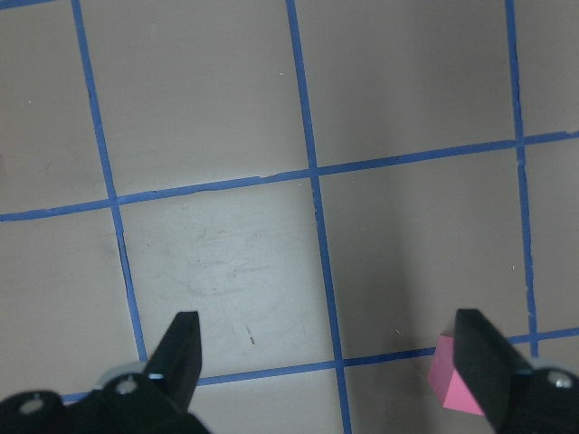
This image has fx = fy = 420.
Guess how far the spot at pixel (x=414, y=257) is from the lens. (in centimetres) Number only. Answer: 50.3
How far away from the viewer does the spot at pixel (x=336, y=123) sit in centimetres? Number only. Answer: 48.4
Let me know the depth of the spot at pixel (x=155, y=126). (in centimetres) Number only. Answer: 48.5
distance camera the spot at pixel (x=302, y=393)
(in centimetres) Number only. Answer: 52.5
How far away from the viewer does the spot at pixel (x=41, y=370) sit in centimetres? Number only. Answer: 52.3
The spot at pixel (x=527, y=231) — depth in centimetres? Number only. Answer: 49.8
What is the distance between the camera and the spot at pixel (x=232, y=325) in centimetres? Number only. Answer: 51.5
